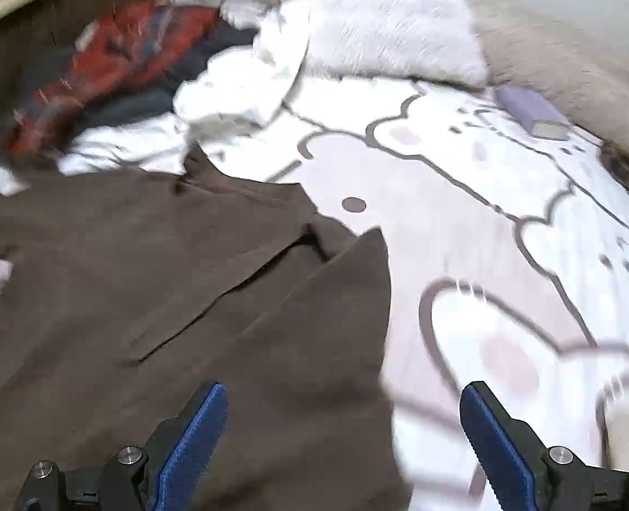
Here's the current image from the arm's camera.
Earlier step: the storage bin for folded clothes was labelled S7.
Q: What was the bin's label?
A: S7
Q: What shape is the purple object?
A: A rectangular block
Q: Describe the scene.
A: A brown garment lies on a bed covered with a pale cartoon-print sheet. Behind it are a red plaid garment, some white cloth, a fluffy white pillow and a small purple object. Two blue-padded gripper fingers show at the bottom edge.
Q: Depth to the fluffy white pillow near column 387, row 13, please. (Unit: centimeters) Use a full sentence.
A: The estimated depth of the fluffy white pillow near column 387, row 13 from the camera is 50.5 cm.
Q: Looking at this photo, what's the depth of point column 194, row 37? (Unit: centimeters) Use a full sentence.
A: Point column 194, row 37 has a depth from the camera of 48.8 cm.
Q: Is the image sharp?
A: No, it looks somewhat soft and blurry.
